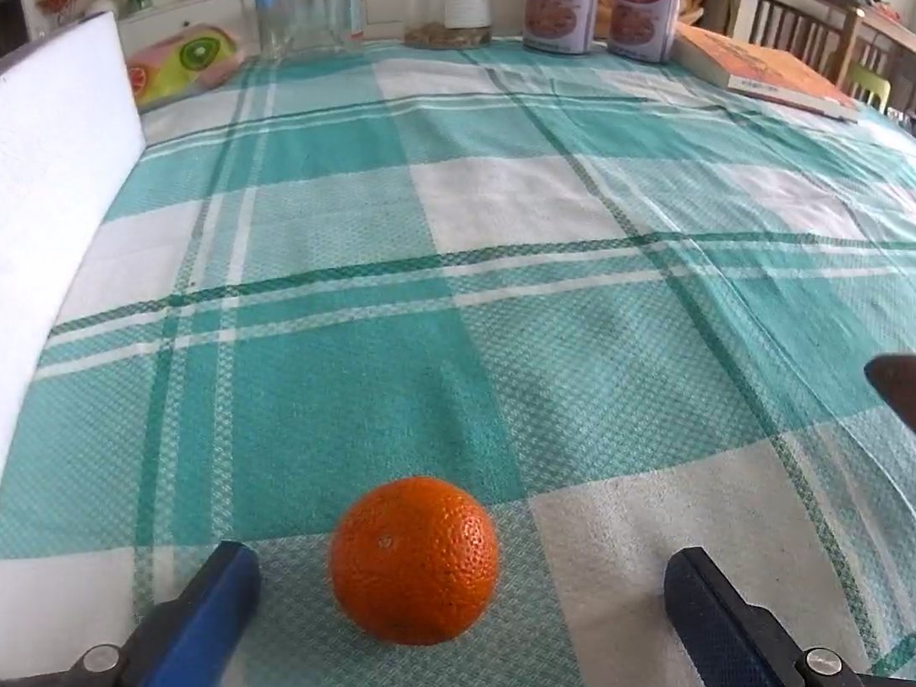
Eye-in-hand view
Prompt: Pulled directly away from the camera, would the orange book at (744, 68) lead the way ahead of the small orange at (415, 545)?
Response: yes

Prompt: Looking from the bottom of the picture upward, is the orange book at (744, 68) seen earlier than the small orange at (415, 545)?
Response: no

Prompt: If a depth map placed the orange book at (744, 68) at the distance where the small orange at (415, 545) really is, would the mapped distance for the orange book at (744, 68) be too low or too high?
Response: too low

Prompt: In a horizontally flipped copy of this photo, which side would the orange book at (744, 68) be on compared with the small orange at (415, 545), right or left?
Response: left

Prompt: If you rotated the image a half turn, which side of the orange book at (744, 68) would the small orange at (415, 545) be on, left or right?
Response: right

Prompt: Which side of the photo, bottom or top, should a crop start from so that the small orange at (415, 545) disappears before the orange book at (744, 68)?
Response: bottom

